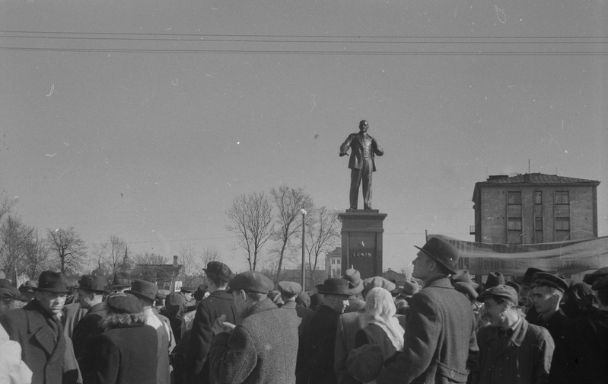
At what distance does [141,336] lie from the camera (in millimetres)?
4312

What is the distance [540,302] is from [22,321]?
4.05 m

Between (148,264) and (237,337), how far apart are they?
245 feet

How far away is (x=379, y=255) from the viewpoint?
1445 cm

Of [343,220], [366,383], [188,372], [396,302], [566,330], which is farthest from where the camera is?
[343,220]

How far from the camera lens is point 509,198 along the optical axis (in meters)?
64.6

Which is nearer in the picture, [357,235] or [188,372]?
[188,372]

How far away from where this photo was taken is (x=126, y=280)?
8.06 metres

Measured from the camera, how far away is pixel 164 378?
198 inches

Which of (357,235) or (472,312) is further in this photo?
(357,235)

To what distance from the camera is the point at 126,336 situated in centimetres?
424

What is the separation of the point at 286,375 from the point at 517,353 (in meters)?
1.76

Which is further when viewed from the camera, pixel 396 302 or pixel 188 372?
pixel 396 302

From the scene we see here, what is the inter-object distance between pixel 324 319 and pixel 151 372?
6.46 feet

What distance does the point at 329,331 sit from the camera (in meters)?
5.80

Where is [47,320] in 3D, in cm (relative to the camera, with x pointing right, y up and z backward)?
(-184, -92, -442)

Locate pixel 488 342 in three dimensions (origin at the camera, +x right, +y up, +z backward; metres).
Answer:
(1.43, -1.16, -4.76)

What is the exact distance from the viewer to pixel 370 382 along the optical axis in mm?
4117

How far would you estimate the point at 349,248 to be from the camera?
14.5m

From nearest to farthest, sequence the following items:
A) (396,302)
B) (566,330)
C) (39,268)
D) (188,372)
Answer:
1. (566,330)
2. (188,372)
3. (396,302)
4. (39,268)

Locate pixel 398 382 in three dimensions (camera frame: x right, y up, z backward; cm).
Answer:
(56, -113, -368)

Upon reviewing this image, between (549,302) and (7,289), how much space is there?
5071 millimetres

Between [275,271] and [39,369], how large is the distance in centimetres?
4234
